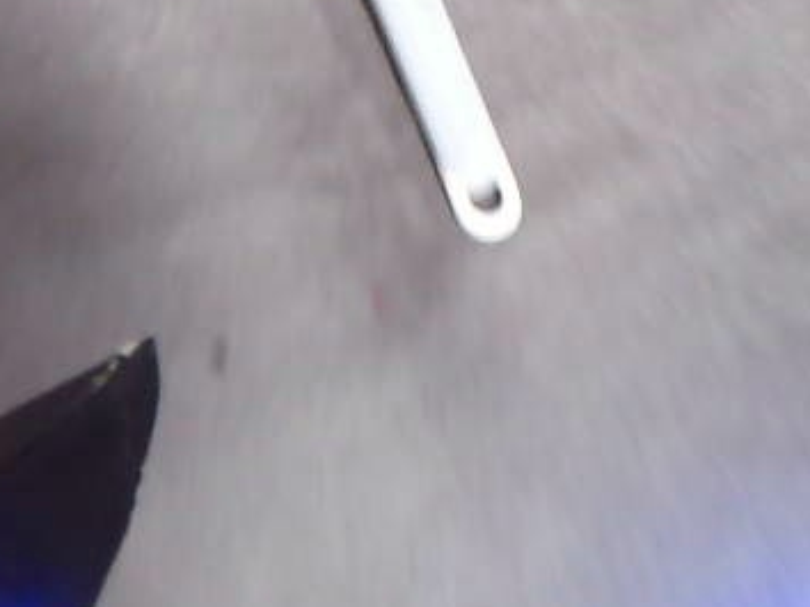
[INFO] the handle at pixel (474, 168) distance from viewpoint: 29.1 centimeters
